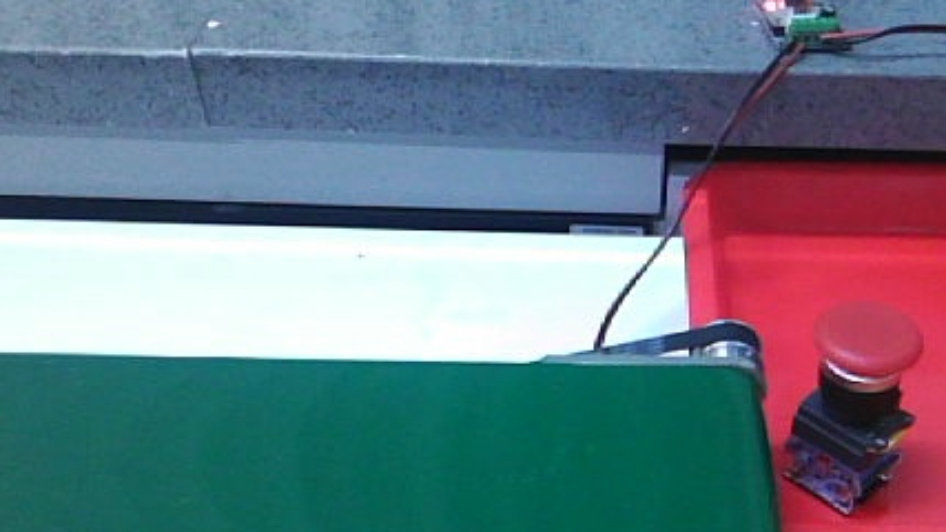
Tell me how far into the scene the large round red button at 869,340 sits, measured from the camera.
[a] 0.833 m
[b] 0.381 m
b
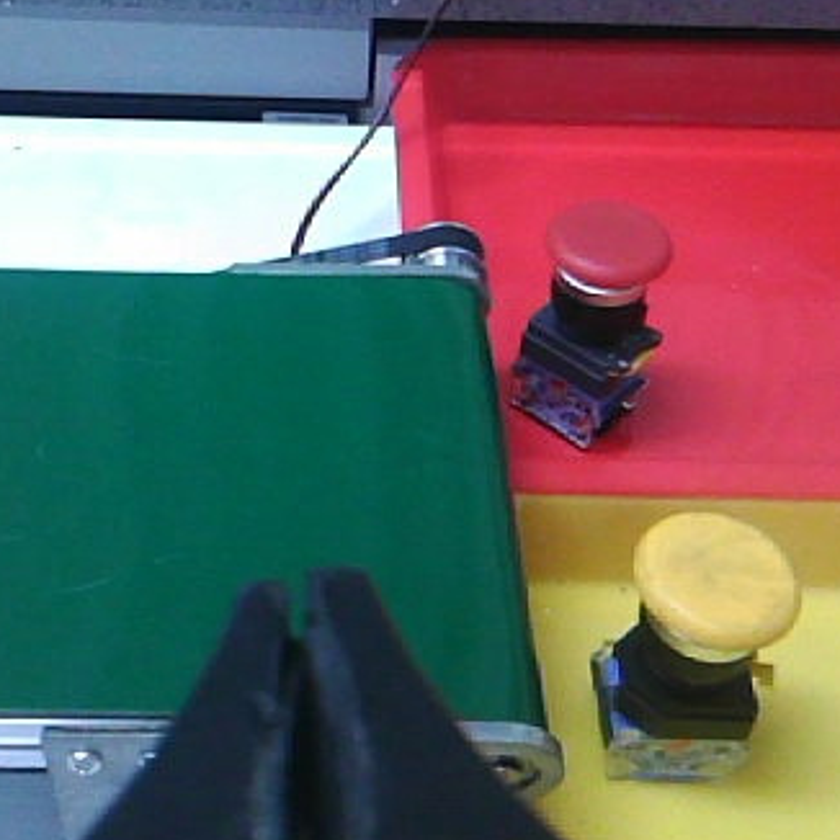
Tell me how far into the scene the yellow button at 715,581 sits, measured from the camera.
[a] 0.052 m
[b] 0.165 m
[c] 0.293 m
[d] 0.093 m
c
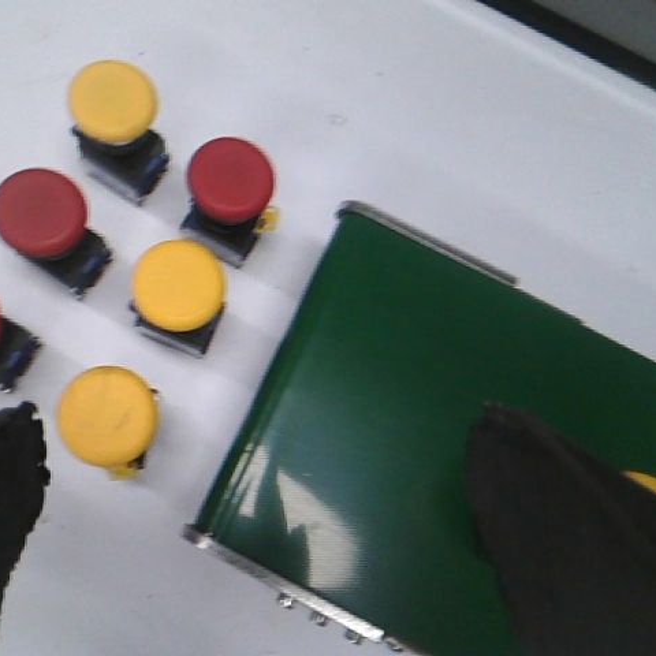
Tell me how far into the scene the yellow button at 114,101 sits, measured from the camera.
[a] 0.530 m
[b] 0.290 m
b
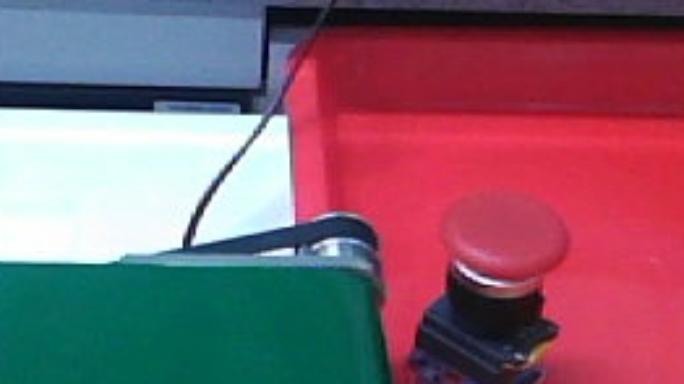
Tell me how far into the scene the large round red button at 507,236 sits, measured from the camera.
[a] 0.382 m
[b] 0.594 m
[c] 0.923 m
a
